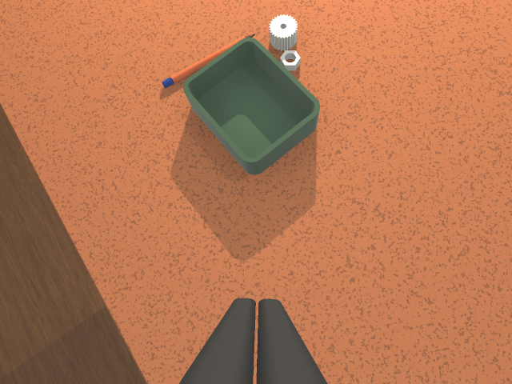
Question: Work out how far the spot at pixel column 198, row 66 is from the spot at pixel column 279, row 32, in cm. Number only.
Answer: 9.7

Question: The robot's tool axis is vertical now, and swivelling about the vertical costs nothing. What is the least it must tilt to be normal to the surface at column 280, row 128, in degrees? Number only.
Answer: 0

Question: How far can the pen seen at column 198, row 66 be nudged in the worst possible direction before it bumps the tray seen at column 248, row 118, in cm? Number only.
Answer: 1.8

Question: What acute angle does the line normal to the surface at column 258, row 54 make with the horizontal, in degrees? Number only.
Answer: 0

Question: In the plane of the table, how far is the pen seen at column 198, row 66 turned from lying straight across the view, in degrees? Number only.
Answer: 31

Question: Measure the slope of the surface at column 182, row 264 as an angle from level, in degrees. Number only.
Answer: 0

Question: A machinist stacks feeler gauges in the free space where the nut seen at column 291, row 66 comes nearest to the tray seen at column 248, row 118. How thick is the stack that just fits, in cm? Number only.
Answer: 1.3

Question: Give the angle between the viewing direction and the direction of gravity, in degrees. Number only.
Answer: 17

